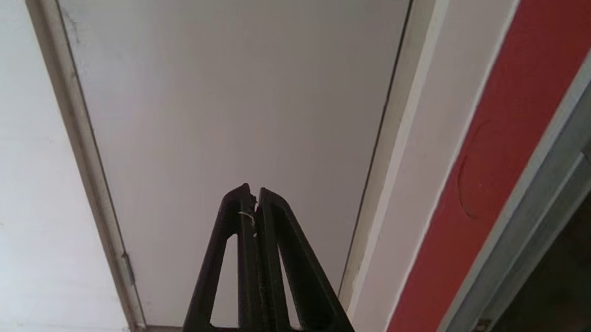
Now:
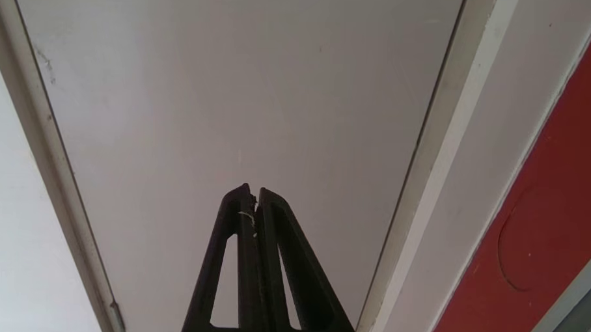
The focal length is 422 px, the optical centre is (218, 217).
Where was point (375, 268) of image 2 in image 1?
[357, 216]
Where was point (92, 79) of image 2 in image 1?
[110, 40]
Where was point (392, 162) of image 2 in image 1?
[367, 113]
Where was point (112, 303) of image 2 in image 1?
[124, 254]
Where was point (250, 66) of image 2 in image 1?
[244, 27]
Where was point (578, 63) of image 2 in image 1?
[512, 20]
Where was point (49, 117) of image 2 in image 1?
[72, 75]
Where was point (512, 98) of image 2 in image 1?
[462, 51]
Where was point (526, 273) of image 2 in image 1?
[477, 202]
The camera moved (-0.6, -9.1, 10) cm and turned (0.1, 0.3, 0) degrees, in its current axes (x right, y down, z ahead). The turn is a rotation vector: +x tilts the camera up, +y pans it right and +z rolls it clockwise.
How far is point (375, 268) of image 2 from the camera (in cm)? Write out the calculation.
Match in image 1: (357, 216)
Lens distortion: small
With the camera's turn undone = (357, 216) rotated by (-0.1, -0.3, 0) degrees = (355, 217)
Disparity in y = 217 − 268 = -51 px
Pixels from centre = 217 − 217 = 0 px
Depth = (focal length × move down − pixels from centre × move ahead) / disparity = (422 × (-9.1) − 0 × 10) / (-51) = (-3840.2 − 0) / (-51) = -3840.2 / (-51) = 75.3 cm
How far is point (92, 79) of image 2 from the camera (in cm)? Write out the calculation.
Match in image 1: (110, 40)
Lens distortion: small
With the camera's turn undone = (110, 40) rotated by (-0.1, -0.3, 0) degrees = (108, 41)
Disparity in y = 41 − 79 = -38 px
Pixels from centre = 41 − 217 = -176 px
Depth = (focal length × move down − pixels from centre × move ahead) / disparity = (422 × (-9.1) − (-176) × 10) / (-38) = (-3840.2 − (-1760)) / (-38) = -2080.2 / (-38) = 54.7 cm
